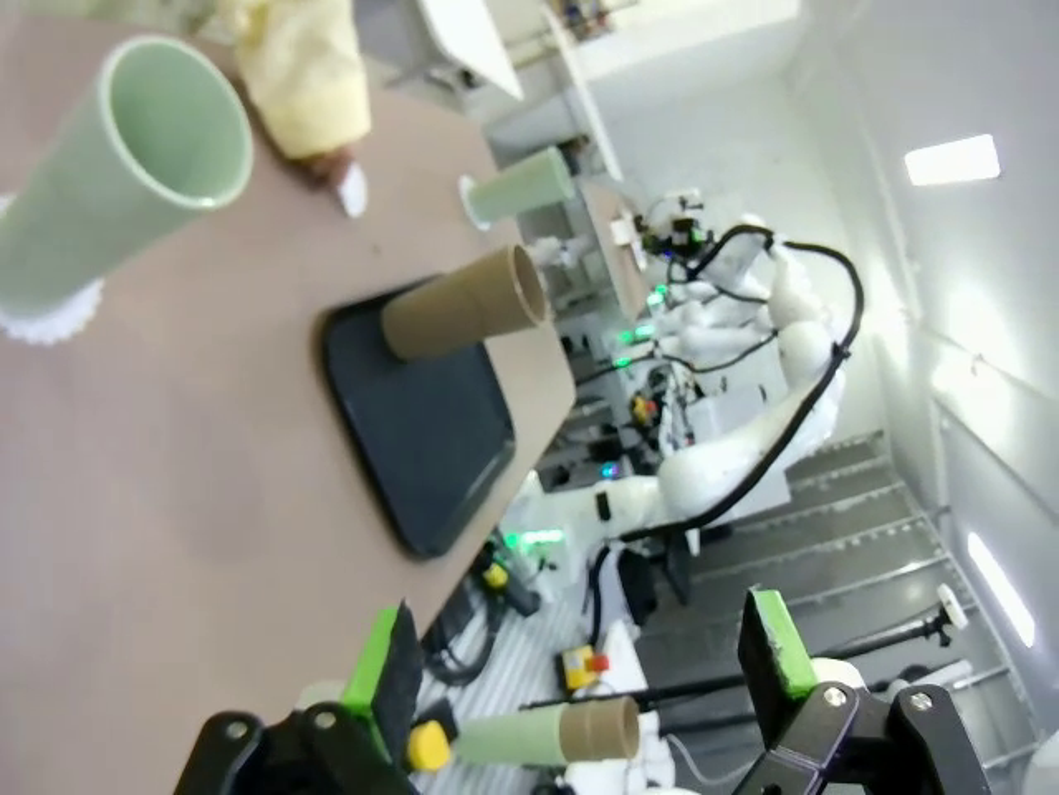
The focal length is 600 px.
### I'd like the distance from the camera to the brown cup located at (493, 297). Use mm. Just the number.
554

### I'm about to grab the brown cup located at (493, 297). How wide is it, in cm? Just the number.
7.2

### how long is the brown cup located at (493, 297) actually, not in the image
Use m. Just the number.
0.172

